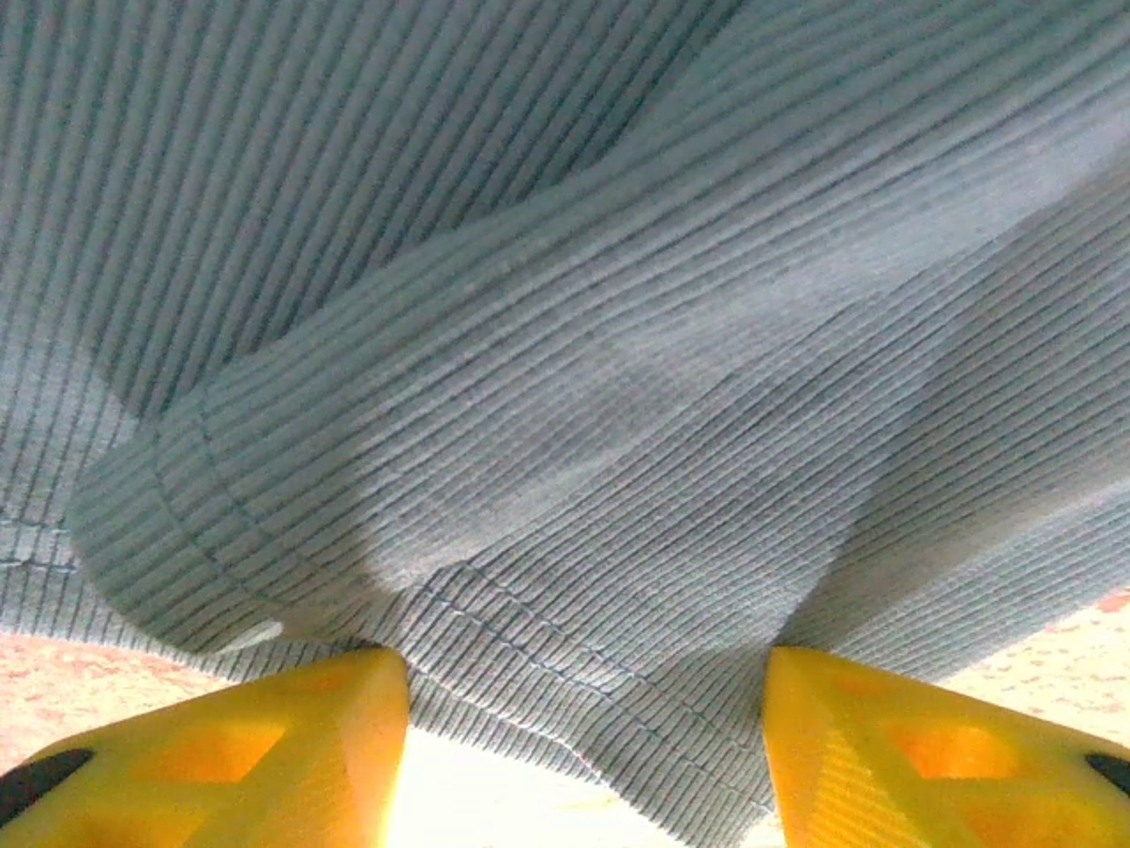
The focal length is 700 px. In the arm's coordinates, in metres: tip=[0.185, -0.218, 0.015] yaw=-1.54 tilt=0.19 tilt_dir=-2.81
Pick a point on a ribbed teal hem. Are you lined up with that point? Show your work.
Ribbed teal hem: at (562, 679)
Going straight down, the gripper lands at: (583, 685)
Gap right in the picture ≈ -0.003 m
Gap up in the picture ≈ 0.005 m
Picture right, in the arm's axes = (cos(yaw), sin(yaw)) = (cos(-1.54), sin(-1.54)) = (0.031, -1.000)
Picture up, in the arm's axes = (-sin(yaw), cos(yaw)) = (1.000, 0.031)
Move = gap right × picture right + gap up × picture up = -0.003 × (0.031, -1.000) + 0.005 × (1.000, 0.031) = (0.005, 0.003) m
Goal = tip + move = (0.185, -0.218) + (0.005, 0.003) = (0.190, -0.215) m
Distance to move = √(0.005² + 0.003²) = 0.006 m
Lined up (within 0.02 m)? 0.006 < 0.02, so yes
